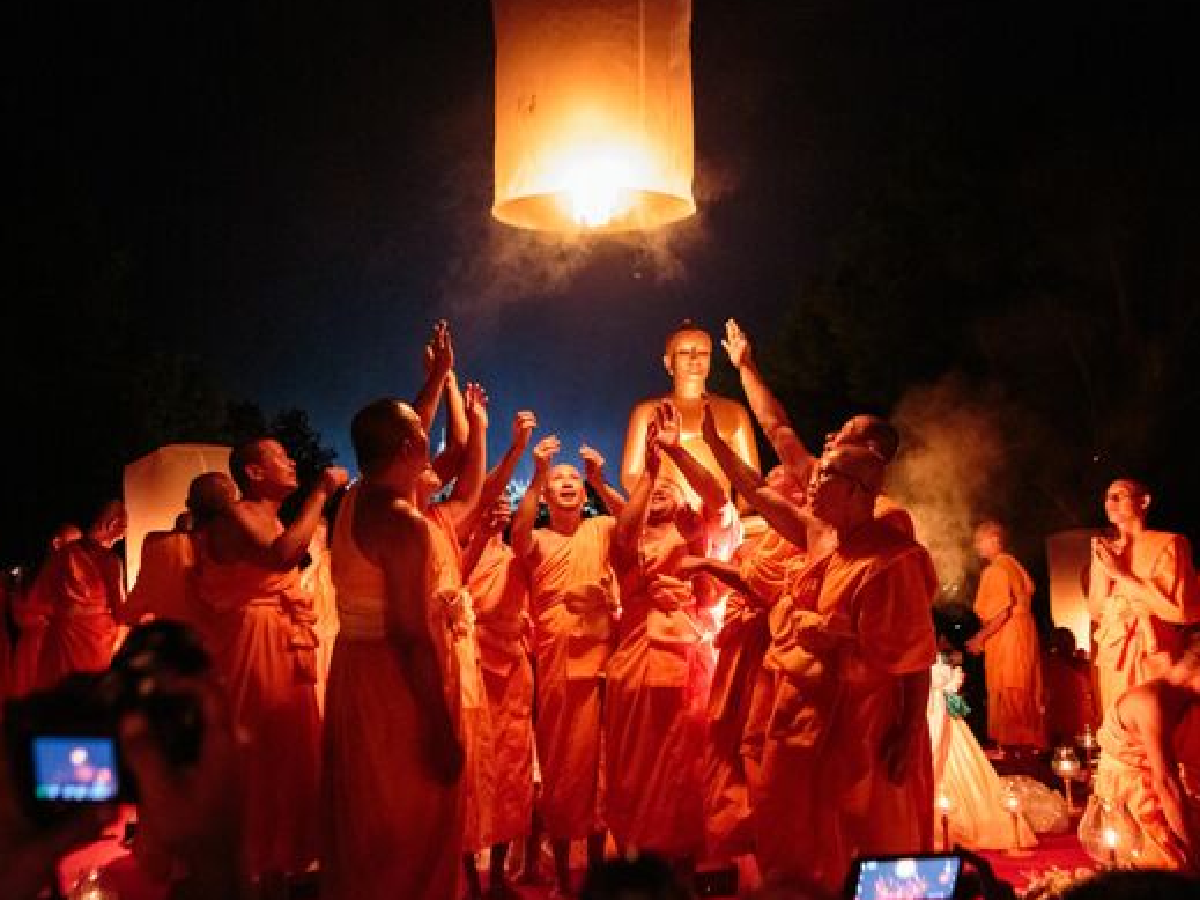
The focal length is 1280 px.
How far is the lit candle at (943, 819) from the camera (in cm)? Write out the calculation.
Endpoints: (942, 794), (944, 850)
Actual span ≈ 30.3 cm
Span in the image = √((944 - 942)² + (850 - 794)²) = 56 px
Distance from the camera = focal length × actual span / span in the image = 1280 × 30.3 / 56 = 692.6 cm
